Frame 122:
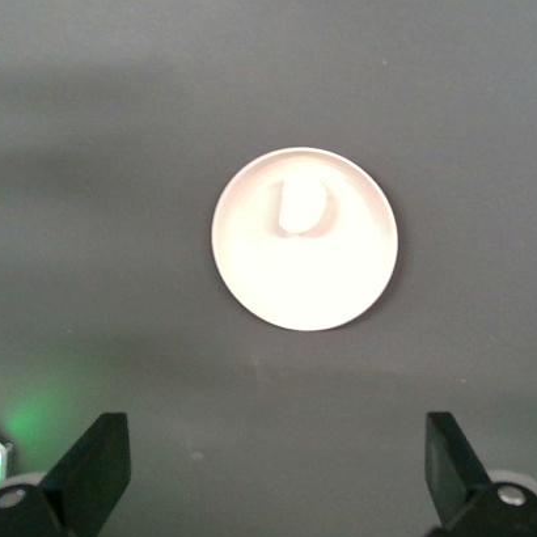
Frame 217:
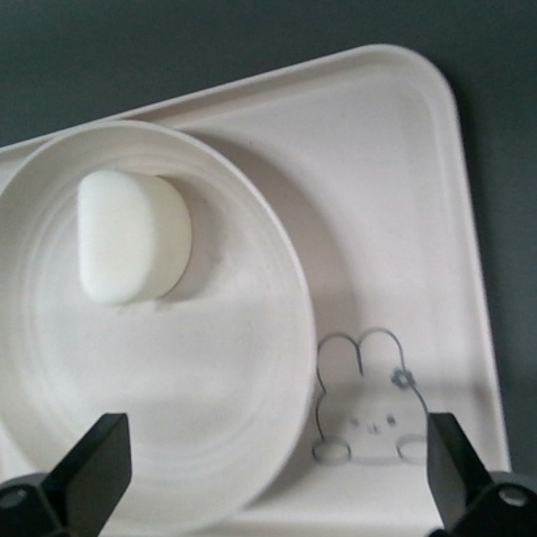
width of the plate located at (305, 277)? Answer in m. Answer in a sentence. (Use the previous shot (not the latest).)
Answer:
It measures about 0.198 meters.
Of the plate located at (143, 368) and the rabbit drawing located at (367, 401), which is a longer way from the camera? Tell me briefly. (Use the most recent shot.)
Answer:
The plate.
